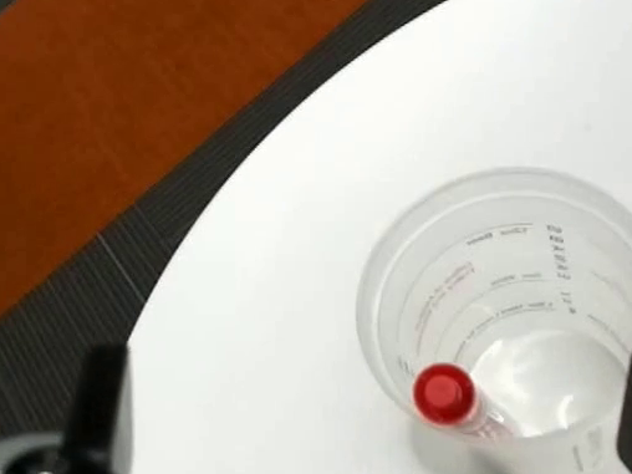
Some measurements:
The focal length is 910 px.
From the camera's point of view, is the spot at pixel (x=147, y=218) or the spot at pixel (x=319, y=337) farther away?
spot at pixel (x=147, y=218)

Out of the spot at pixel (x=176, y=273) and the spot at pixel (x=31, y=393), which one is the farther away?
spot at pixel (x=31, y=393)

I need to know: is the spot at pixel (x=543, y=204) nearer the camera than the spot at pixel (x=179, y=444) is?
Yes.

Tell me the distance between the spot at pixel (x=179, y=444) and the spot at pixel (x=147, y=218). (Unit: cm) Digits only.
101.4

Could you estimate how far the spot at pixel (x=460, y=204) is from the camera (cm)? Digits only.
30.3

What is the Euclidean distance between the spot at pixel (x=543, y=204) and the spot at pixel (x=31, y=393) (cm)? Digits only.
117.5

